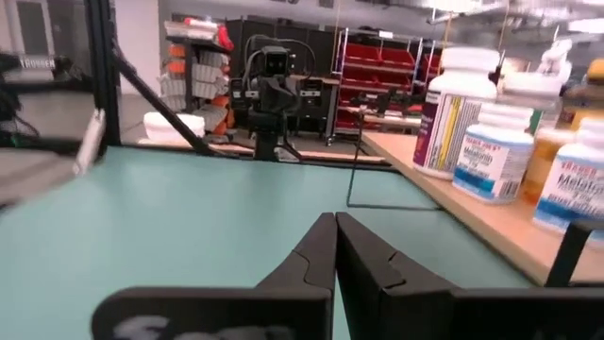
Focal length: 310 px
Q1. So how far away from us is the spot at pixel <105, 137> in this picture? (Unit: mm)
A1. It's about 684 mm away.

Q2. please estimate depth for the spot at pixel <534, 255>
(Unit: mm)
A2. Looks like 193 mm.

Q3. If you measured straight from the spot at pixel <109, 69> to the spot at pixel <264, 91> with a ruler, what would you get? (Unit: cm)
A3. 35.9 cm

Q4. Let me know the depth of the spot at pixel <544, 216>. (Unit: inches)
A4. It's roughly 8.9 in from the lens.

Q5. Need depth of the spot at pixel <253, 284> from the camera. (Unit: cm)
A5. 35.3 cm, roughly.

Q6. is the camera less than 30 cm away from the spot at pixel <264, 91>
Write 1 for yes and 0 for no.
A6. 0

